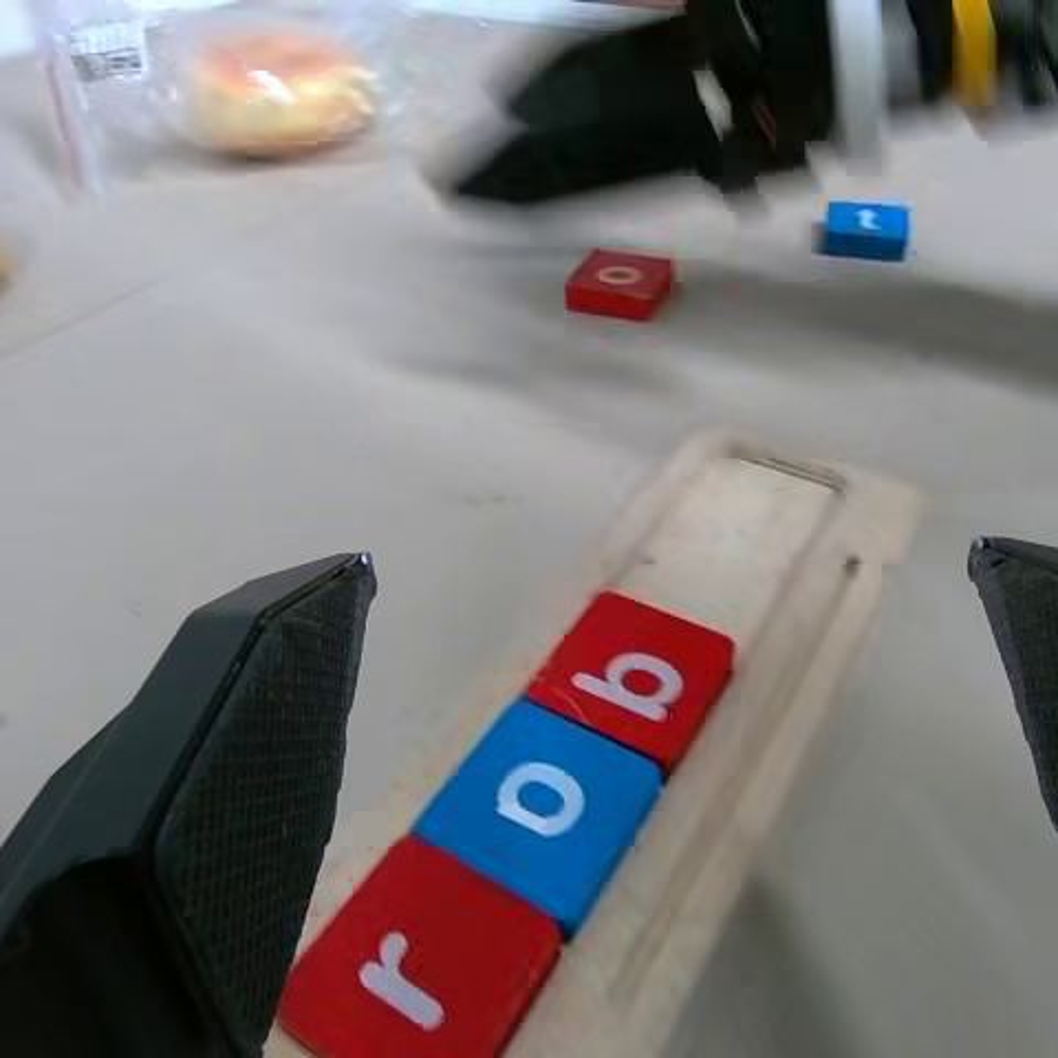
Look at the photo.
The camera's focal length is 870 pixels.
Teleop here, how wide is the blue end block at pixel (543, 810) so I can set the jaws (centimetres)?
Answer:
3.1 centimetres
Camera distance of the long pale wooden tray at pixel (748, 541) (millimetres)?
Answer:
202 millimetres
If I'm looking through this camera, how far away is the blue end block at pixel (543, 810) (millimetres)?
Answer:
140 millimetres
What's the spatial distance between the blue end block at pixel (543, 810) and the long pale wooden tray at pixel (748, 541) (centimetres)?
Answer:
8.7 centimetres
